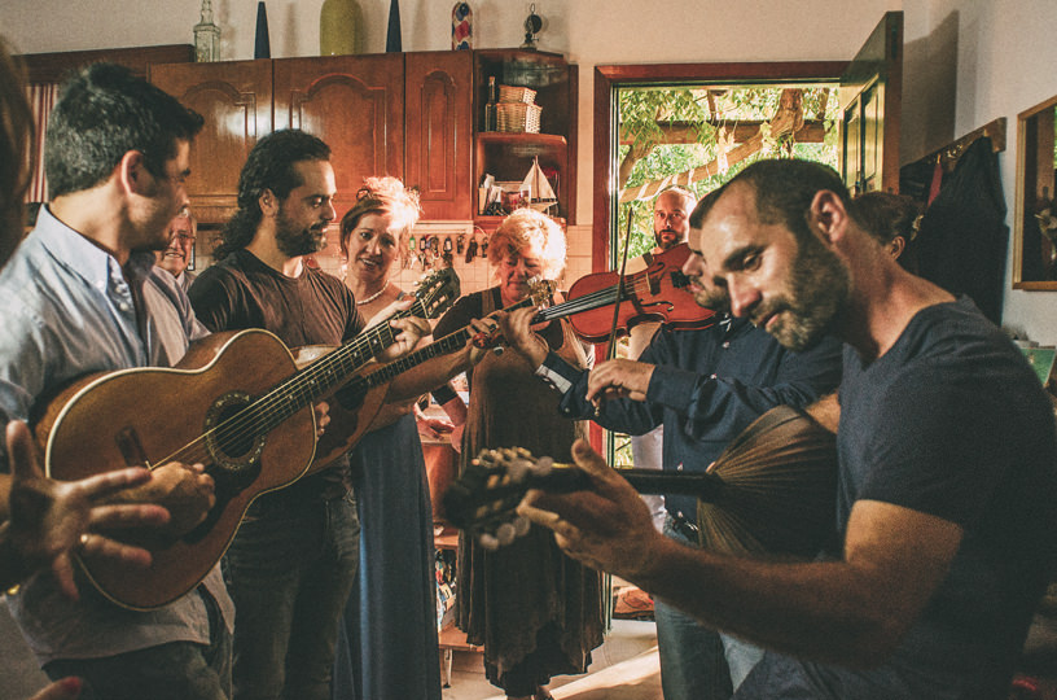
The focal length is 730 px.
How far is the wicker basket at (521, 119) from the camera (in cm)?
362.1
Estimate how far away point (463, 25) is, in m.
3.77
